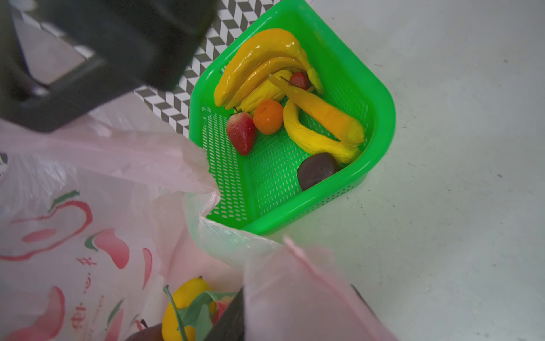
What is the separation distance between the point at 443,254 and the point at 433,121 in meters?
0.15

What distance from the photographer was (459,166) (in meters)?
0.21

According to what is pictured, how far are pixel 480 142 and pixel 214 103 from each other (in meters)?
0.42

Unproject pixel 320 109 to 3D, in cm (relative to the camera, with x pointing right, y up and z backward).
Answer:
(4.1, 9.7, -26.3)

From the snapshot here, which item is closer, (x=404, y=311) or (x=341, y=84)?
(x=404, y=311)

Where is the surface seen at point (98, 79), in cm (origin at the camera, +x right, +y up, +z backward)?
(-6.2, 3.2, -6.1)

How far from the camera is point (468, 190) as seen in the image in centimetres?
20.1

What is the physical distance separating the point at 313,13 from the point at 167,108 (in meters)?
0.41

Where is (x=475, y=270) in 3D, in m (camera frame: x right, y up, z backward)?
(0.171, -0.074, -0.177)

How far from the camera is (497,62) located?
0.760ft

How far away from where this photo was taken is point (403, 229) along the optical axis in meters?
0.22

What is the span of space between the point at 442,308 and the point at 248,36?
46.5 centimetres

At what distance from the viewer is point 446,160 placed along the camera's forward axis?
0.22 meters

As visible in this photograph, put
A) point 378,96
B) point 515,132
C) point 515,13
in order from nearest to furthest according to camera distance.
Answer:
point 378,96, point 515,132, point 515,13

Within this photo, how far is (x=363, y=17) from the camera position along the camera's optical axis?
37.3cm

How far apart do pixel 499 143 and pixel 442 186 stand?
0.226ft

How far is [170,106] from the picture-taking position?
1.617 ft

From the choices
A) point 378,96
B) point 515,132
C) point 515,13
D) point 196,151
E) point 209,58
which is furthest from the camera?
point 209,58

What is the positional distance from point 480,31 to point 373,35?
0.15 m

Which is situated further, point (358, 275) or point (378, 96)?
point (358, 275)

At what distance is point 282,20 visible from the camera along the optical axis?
342 mm

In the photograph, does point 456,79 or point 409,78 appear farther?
point 409,78

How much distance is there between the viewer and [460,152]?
0.710 ft
